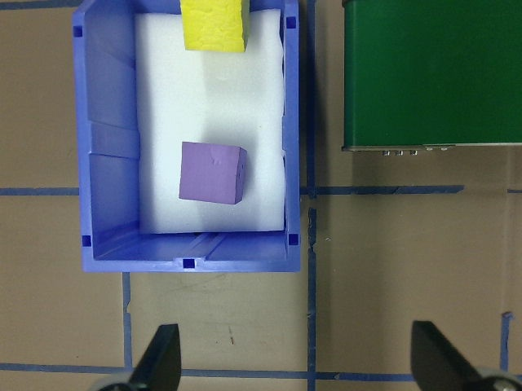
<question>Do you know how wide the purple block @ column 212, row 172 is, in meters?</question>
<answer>Maybe 0.069 m.</answer>
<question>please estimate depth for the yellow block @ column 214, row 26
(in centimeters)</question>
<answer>Somewhere near 37.3 cm.</answer>
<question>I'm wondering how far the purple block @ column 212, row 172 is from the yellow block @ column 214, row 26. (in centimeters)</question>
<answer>Straight line: 14.4 cm.</answer>
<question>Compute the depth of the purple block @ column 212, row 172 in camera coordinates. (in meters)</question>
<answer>Maybe 0.391 m.</answer>
